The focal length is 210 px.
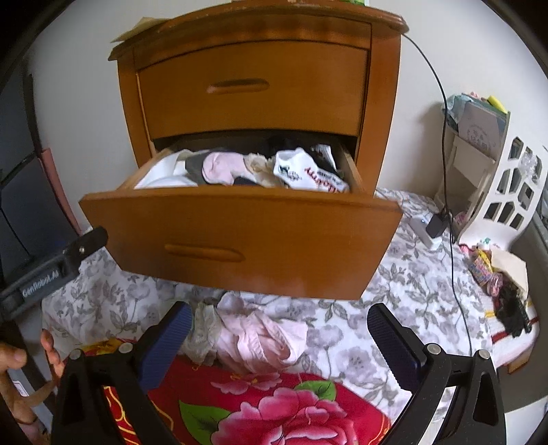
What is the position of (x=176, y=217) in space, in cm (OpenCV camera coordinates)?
(-9.9, -2.3, 18.8)

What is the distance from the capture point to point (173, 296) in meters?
0.387

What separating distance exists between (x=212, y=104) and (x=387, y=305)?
0.486 meters

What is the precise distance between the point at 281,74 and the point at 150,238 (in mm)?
283

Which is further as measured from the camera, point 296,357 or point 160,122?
point 160,122

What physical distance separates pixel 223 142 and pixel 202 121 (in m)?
0.114

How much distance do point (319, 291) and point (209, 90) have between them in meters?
0.335

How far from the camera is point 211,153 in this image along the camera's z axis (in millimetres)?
315

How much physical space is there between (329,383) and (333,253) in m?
0.151

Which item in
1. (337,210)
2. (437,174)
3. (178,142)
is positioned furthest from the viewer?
(437,174)

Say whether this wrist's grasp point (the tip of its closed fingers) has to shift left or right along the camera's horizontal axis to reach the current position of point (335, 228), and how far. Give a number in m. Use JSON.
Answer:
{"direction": "right", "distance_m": 0.048}

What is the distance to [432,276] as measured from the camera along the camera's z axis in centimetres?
40.8

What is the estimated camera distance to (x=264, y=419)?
0.426 ft

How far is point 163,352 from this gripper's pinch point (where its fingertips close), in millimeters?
77

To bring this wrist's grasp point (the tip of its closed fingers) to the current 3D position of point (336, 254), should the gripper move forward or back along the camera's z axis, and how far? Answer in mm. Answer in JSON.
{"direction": "forward", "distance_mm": 67}

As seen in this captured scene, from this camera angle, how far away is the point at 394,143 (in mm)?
583

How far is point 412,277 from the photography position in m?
0.413

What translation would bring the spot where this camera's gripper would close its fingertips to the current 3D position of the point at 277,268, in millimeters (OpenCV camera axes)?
(-1, -7, 94)

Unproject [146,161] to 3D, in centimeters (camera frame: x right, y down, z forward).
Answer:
(-26.4, -16.1, 34.1)

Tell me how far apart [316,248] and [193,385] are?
17.8cm

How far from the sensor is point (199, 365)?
24.8 cm

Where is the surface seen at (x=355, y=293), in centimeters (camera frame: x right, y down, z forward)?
(9.6, 6.4, 24.1)

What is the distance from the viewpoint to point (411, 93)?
447mm

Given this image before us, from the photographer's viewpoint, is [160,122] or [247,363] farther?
[160,122]

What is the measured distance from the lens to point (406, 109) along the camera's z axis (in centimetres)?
49.2

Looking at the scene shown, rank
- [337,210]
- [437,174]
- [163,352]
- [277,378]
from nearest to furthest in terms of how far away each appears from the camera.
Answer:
1. [163,352]
2. [337,210]
3. [277,378]
4. [437,174]

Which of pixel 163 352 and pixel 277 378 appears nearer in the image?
pixel 163 352
